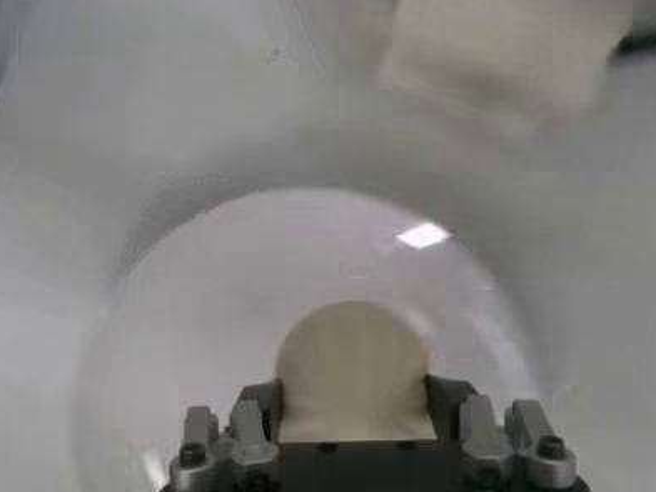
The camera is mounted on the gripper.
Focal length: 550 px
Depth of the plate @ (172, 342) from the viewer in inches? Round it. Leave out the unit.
14

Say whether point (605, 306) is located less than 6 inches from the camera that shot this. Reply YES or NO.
NO

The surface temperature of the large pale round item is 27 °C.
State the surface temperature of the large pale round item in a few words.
27 °C

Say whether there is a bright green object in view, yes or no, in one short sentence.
No, nothing bright green is in view.

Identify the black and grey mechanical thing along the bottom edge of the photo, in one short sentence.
It is a gripper with two jaws.

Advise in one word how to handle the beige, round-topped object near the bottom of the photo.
Gently

